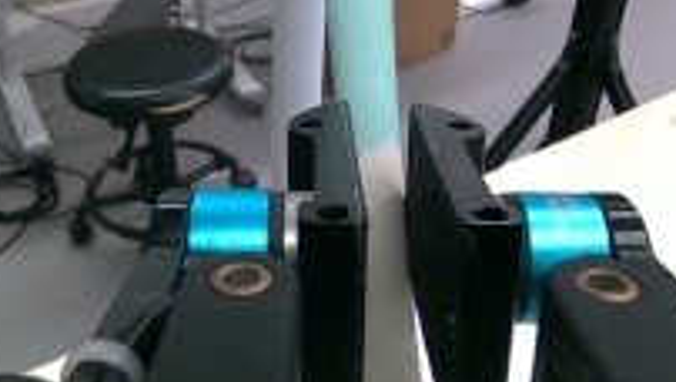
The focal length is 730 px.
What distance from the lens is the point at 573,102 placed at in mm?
1702

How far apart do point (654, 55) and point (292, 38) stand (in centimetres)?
236.3

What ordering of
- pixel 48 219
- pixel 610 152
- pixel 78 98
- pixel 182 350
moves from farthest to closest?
1. pixel 48 219
2. pixel 78 98
3. pixel 610 152
4. pixel 182 350

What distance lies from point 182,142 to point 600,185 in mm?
1088

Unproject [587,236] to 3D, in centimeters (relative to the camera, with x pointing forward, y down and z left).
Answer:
(7.9, 0.5, -2.7)

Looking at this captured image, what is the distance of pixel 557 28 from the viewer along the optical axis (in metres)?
2.499

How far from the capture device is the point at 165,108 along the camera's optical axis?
1.245 metres

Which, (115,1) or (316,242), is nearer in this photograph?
(316,242)

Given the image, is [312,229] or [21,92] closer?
[312,229]

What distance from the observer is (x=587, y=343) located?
6.3 centimetres

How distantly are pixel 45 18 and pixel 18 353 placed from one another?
4.871 ft

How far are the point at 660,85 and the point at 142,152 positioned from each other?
1.545 metres

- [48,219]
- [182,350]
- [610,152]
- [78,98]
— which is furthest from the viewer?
[48,219]

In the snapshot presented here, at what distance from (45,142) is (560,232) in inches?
71.67

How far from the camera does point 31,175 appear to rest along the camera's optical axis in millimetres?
1712

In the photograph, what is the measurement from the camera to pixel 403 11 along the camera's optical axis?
2.100 metres

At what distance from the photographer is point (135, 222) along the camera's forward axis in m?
1.531

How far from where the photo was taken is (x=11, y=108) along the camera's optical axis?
1.835 m

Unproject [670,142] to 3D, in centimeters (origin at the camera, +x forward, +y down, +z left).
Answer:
(82.4, -5.6, -37.1)

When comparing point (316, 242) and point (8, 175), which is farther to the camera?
point (8, 175)

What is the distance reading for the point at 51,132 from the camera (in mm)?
1906

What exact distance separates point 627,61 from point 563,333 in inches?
97.16

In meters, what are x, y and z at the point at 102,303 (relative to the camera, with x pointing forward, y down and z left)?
(1.449, 0.221, 0.471)
